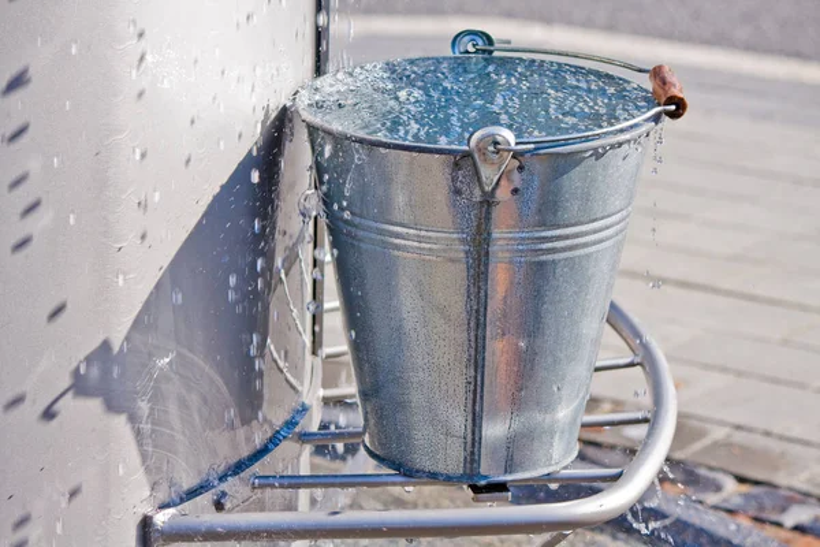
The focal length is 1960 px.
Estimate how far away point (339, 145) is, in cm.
154.5
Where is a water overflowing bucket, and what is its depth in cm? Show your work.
Pixel: (479, 245)
Edges: (462, 479), (487, 36)
Size in pixels = sqrt((487 - 462)^2 + (479 - 36)^2) = 444 px
True size ≈ 35.8 cm
Distance from the camera = focal length * true size / size in pixels = 1960 * 35.8 / 444 = 158.0 cm
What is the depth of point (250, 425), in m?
1.66
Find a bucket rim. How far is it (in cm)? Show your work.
Pixel: (463, 149)
Edges: (299, 116), (658, 125)
Size in pixels = sqrt((658 - 299)^2 + (125 - 116)^2) = 359 px
True size ≈ 28.0 cm
Distance from the camera = focal length * true size / size in pixels = 1960 * 28.0 / 359 = 152.9 cm
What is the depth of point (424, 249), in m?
1.54
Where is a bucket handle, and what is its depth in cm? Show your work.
Pixel: (658, 73)
Edges: (453, 37), (682, 92)
Size in pixels = sqrt((682 - 453)^2 + (92 - 37)^2) = 236 px
True size ≈ 19.2 cm
Distance from the camera = focal length * true size / size in pixels = 1960 * 19.2 / 236 = 159.5 cm
